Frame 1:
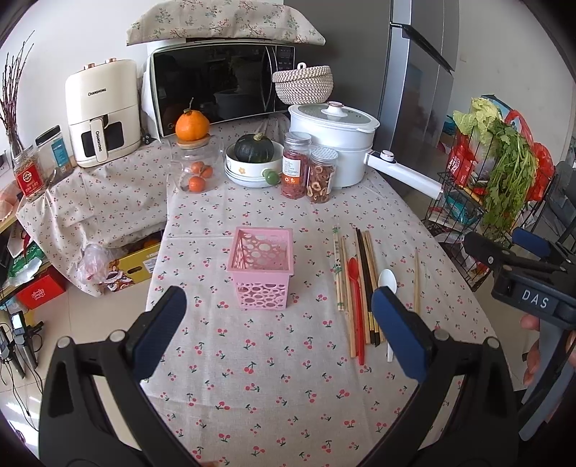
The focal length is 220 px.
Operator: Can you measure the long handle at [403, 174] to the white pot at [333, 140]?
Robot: About 18.4 cm
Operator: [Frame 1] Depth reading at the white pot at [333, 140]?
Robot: About 44.6 cm
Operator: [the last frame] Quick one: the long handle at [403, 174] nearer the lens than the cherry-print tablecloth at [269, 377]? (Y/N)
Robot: N
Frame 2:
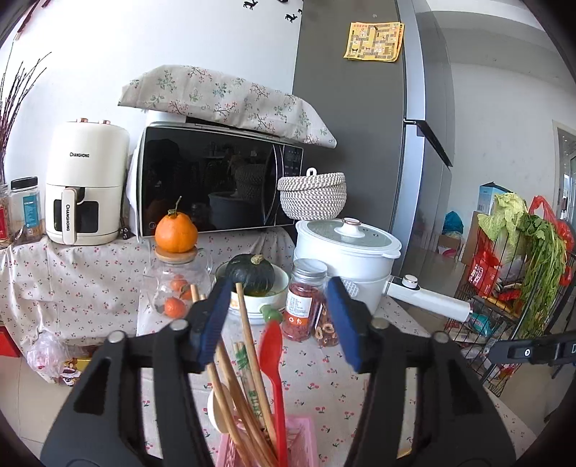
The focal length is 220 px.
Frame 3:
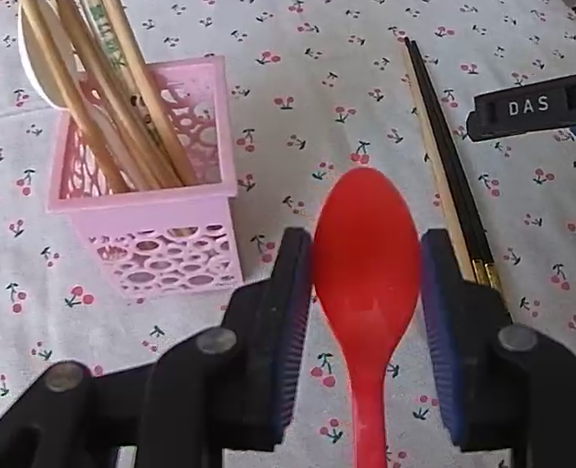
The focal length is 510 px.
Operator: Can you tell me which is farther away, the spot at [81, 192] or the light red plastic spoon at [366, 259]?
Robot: The spot at [81, 192]
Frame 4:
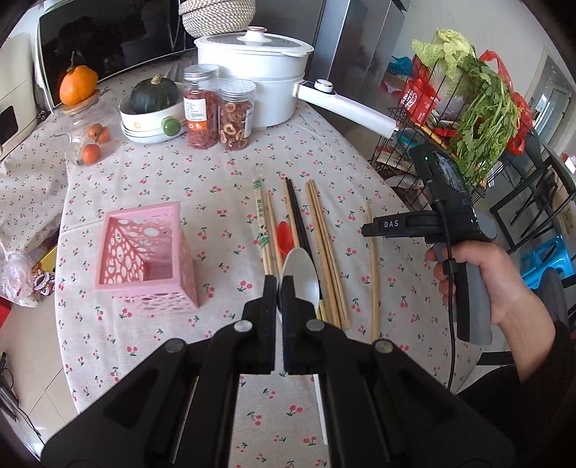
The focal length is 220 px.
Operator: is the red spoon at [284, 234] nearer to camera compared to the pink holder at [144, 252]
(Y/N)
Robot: N
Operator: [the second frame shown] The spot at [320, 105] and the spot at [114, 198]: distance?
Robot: About 78.0 cm
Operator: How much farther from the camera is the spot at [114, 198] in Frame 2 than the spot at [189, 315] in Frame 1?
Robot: 13.5 cm
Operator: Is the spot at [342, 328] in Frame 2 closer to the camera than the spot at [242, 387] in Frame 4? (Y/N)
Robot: Y
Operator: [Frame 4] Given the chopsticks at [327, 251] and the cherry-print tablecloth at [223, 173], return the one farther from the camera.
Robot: The cherry-print tablecloth
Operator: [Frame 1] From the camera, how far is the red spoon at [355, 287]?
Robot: About 32.9 cm
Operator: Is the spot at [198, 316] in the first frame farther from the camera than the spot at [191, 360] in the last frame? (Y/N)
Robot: Y
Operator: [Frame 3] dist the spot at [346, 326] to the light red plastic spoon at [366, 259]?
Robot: About 1.7 cm
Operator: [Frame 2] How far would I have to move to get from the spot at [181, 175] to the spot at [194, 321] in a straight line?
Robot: About 43.1 cm
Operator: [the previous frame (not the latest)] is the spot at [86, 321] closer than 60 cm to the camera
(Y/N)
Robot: Y
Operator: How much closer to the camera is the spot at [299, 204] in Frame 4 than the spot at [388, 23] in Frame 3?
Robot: 5.1 cm
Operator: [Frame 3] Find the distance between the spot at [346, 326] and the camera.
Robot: About 12.0 cm
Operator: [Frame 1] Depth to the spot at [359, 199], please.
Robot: About 52.2 cm
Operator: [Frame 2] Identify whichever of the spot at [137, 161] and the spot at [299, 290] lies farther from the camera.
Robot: The spot at [137, 161]
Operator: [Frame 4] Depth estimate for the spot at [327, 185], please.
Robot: About 36.0 cm
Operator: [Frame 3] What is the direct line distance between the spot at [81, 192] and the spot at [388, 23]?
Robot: About 28.6 cm
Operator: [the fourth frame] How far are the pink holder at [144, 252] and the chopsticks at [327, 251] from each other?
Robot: About 22.4 cm
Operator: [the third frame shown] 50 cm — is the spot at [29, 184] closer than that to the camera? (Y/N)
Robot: Y
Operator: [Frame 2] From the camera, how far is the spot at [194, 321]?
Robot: About 7.9 cm
